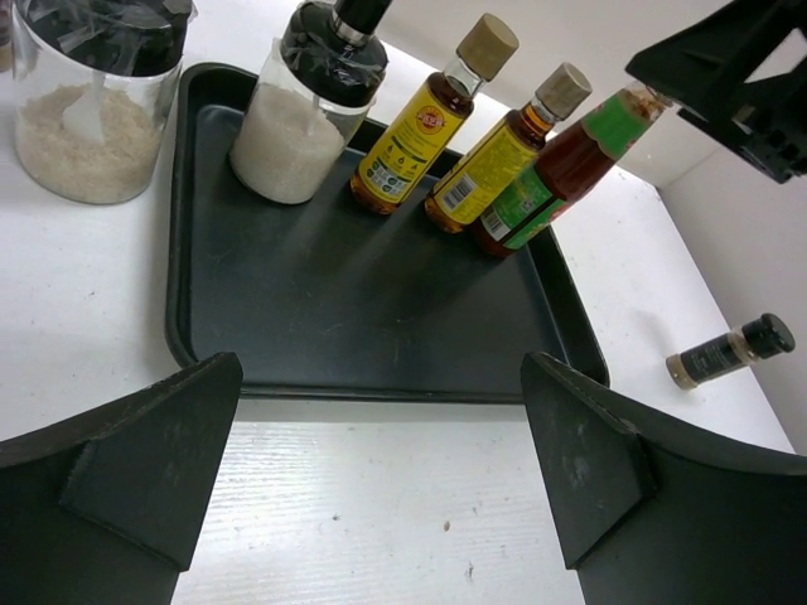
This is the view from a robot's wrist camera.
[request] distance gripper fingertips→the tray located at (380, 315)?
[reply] roughly 7.2 inches
